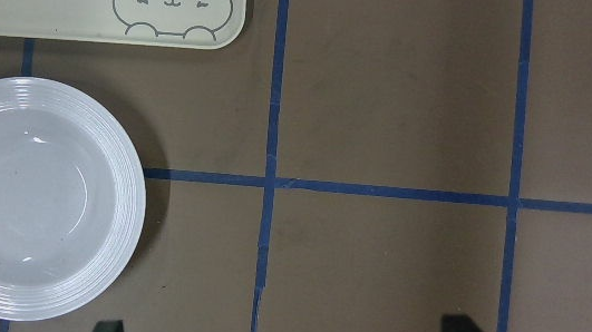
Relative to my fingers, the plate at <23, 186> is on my left.
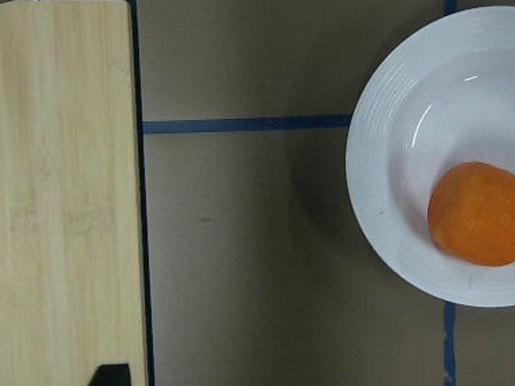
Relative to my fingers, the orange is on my right.
